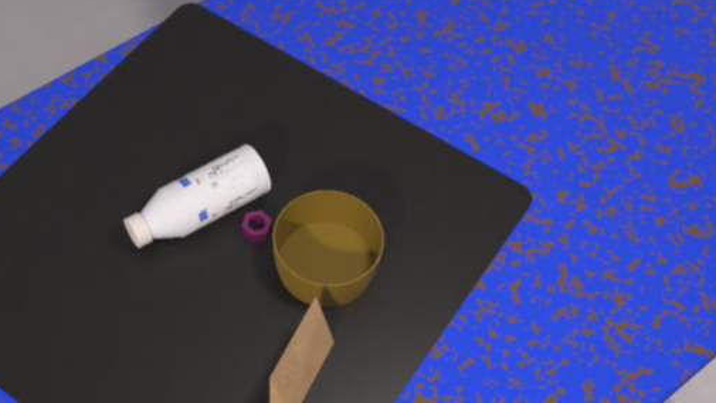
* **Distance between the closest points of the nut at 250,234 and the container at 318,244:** 1.3 centimetres
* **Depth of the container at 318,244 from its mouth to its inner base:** 4.6 centimetres
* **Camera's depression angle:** 57°
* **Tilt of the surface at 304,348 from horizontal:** 73°
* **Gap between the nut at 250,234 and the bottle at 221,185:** 0.9 centimetres
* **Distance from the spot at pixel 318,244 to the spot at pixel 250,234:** 6.5 centimetres
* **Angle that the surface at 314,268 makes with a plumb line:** 90°
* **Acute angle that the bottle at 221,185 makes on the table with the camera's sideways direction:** 35°
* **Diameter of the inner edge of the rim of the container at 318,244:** 9.7 centimetres
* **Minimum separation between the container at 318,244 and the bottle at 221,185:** 3.8 centimetres
